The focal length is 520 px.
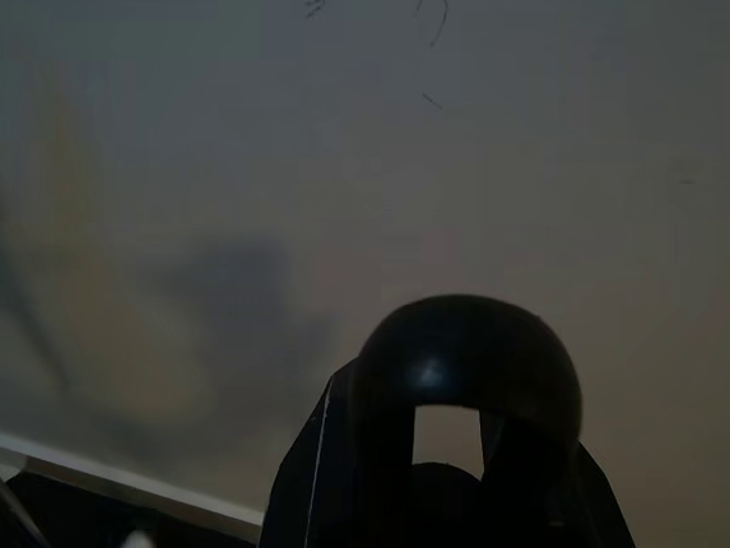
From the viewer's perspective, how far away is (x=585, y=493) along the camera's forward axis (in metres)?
0.07

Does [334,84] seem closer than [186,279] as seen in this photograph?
Yes

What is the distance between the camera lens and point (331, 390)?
85 millimetres

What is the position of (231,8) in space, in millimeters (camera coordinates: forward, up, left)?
(227, 116, 58)

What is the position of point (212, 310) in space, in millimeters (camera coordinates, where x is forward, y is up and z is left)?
(380, -26, 112)

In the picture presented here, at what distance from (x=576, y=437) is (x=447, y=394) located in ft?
0.06

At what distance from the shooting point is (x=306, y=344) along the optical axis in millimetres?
366

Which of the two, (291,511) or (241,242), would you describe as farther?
(241,242)

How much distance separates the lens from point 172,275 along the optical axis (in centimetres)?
37.1

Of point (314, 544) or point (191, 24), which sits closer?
point (314, 544)

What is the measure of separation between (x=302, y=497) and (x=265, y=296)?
285mm

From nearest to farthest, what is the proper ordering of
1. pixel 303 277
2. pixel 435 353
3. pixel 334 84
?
pixel 435 353 < pixel 334 84 < pixel 303 277

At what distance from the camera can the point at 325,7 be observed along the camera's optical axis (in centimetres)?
21.2

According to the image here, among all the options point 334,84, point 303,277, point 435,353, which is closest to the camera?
point 435,353

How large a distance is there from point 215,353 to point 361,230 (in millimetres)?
201

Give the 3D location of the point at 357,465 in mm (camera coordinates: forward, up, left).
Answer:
(72, -27, 1)

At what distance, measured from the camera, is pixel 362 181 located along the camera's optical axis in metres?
0.26

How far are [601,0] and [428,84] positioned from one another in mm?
70

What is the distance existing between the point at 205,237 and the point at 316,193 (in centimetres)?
9.7

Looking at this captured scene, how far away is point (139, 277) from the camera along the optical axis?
0.39 meters

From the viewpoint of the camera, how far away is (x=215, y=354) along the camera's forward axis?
1.375 ft

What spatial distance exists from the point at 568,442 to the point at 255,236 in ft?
0.89

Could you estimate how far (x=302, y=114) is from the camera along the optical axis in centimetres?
24.7
